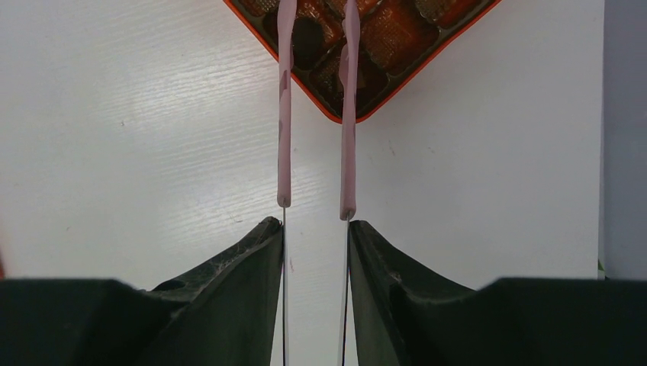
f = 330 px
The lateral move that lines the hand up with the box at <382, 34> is 4.5 cm right.
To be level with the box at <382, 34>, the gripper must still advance 14.2 cm.
